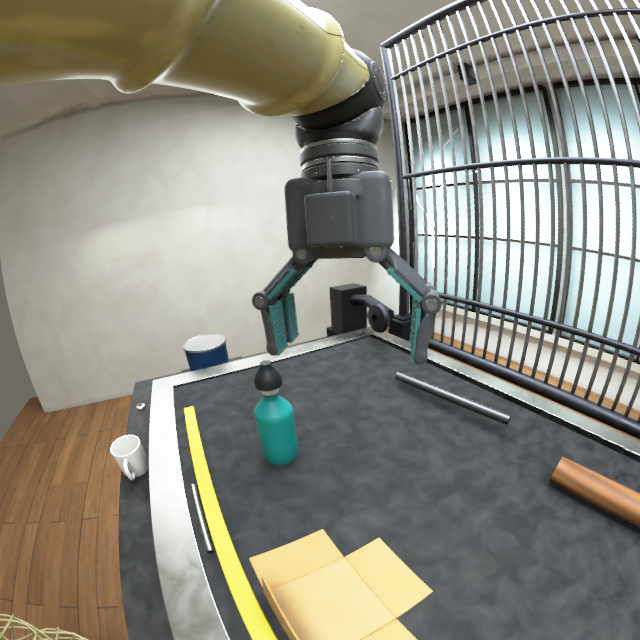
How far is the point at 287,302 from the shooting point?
26.1 centimetres

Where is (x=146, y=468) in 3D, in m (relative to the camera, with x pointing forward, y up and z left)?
(0.555, -0.382, 0.446)

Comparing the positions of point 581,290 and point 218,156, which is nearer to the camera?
point 581,290

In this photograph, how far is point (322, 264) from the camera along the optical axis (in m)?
3.177

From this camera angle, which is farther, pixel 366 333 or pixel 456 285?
pixel 366 333

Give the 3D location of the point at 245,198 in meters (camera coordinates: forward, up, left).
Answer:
(2.569, 1.220, 0.748)

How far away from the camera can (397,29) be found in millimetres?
1204

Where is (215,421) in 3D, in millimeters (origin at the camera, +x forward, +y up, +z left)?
(663, -264, 272)

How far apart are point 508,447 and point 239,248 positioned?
270.9 cm

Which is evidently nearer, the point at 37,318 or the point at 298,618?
the point at 298,618

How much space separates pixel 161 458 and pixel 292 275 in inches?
22.53

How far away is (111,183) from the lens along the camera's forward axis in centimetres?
187.9

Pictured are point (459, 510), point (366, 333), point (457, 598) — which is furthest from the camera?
point (366, 333)

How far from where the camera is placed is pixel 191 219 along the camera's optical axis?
2.369 metres

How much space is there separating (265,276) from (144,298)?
49.96 inches

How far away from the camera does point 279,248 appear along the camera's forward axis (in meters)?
2.882

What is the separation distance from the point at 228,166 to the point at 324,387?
251.2 centimetres

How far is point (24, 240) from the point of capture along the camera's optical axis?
1518 mm

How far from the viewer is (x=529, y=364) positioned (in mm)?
2448

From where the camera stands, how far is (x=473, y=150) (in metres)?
2.400

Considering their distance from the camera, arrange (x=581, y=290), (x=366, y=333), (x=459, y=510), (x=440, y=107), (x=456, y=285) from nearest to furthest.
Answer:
(x=459, y=510) < (x=581, y=290) < (x=456, y=285) < (x=366, y=333) < (x=440, y=107)

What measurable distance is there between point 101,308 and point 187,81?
2.875 m

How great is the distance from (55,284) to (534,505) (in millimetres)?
3329
